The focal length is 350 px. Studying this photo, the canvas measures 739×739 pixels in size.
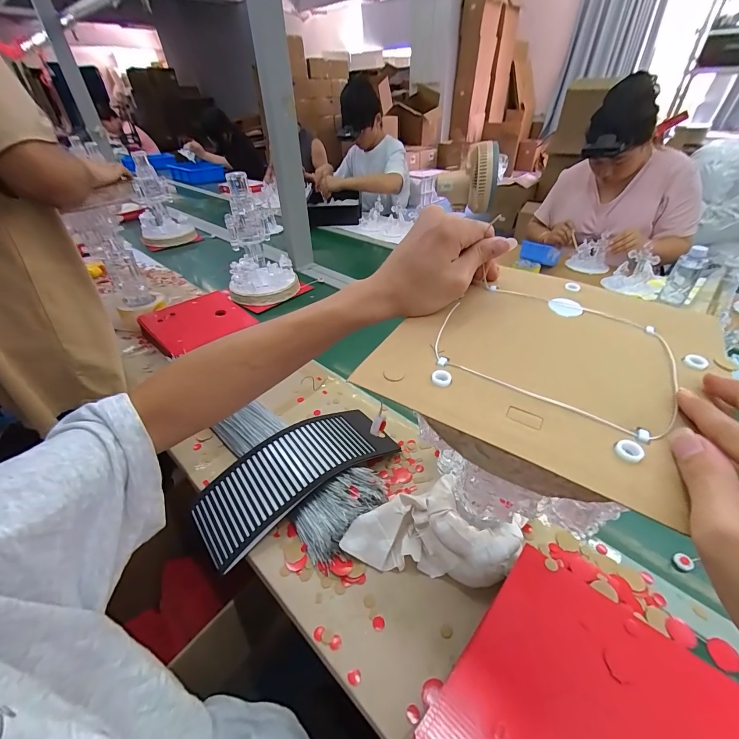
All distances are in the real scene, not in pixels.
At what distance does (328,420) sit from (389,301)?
1.234ft

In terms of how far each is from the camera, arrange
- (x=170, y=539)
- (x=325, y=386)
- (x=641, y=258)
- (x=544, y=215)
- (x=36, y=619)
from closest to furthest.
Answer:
(x=36, y=619) < (x=325, y=386) < (x=170, y=539) < (x=641, y=258) < (x=544, y=215)

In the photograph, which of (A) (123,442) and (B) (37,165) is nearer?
(A) (123,442)

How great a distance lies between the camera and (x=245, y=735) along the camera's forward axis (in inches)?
15.62

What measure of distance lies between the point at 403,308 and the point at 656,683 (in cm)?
41.4

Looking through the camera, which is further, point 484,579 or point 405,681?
point 484,579

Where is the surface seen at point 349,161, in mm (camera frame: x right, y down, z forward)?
(-114, -1164, 1950)

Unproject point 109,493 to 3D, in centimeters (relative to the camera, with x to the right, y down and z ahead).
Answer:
(-19.3, 9.2, 25.8)

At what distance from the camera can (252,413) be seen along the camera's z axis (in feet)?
1.99

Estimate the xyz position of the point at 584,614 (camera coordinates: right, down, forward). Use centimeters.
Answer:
(22.3, 25.5, 36.2)

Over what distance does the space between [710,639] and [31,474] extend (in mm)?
662

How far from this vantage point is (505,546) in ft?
1.34

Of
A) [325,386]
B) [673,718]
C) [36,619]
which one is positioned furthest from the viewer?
[325,386]

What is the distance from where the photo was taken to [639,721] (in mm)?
304

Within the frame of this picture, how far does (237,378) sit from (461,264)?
0.21m

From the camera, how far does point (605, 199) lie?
3.989 ft

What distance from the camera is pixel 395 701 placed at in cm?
35.2

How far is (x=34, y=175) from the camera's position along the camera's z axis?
45.4 cm

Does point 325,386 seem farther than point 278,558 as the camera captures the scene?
Yes

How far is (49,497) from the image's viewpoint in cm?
22.7

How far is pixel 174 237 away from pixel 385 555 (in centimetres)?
162.9

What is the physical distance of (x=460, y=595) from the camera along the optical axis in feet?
1.40

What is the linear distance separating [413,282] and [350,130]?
175.2 centimetres
